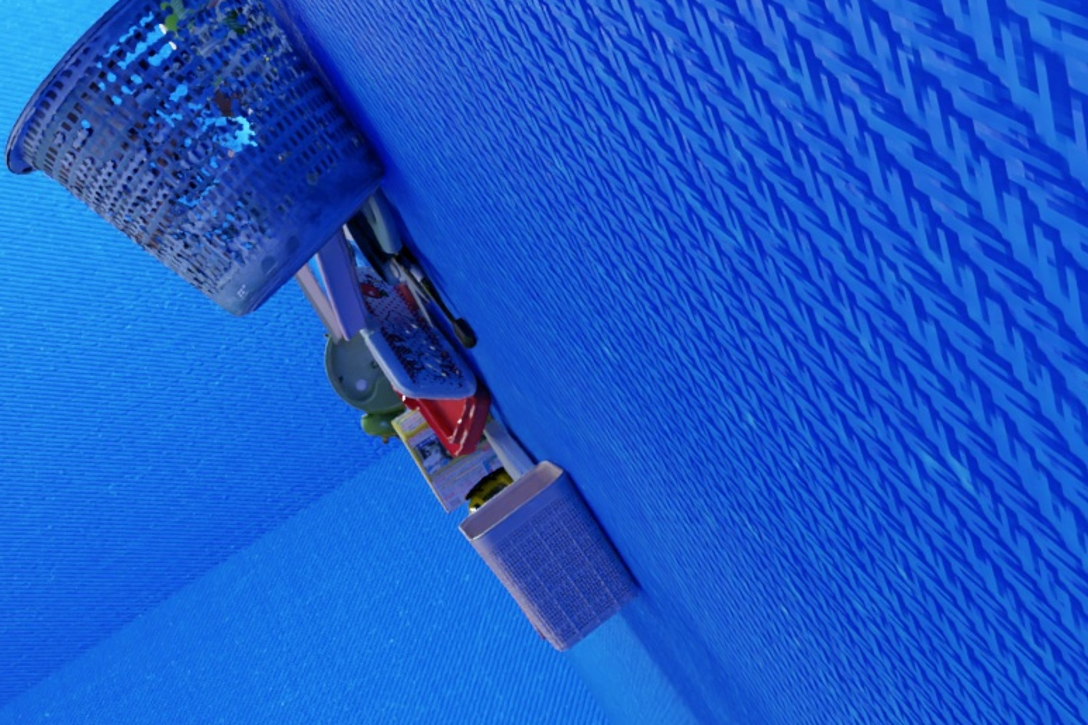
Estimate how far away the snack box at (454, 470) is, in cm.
127.9
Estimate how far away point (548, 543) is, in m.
0.955
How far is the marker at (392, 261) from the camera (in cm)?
116.4
